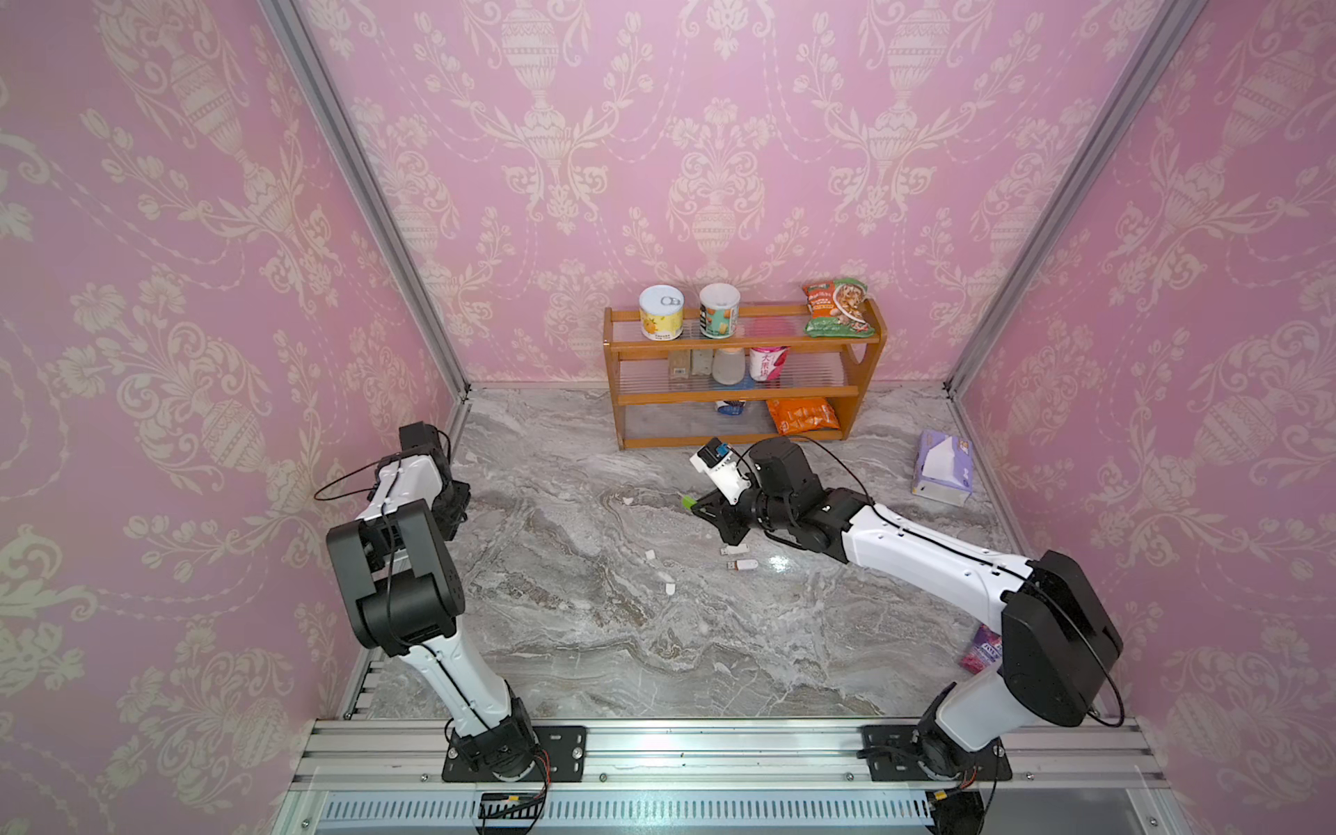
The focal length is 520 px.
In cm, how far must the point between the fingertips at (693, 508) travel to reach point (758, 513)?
14.5
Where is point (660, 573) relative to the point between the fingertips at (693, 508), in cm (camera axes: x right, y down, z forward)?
-5.6, 13.4, 10.9
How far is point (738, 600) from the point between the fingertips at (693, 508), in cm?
20.5
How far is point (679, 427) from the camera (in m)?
1.152
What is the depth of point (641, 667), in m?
0.834
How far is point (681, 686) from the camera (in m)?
0.817
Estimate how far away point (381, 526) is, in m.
0.530
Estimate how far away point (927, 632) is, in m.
0.865
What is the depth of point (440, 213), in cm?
93.9
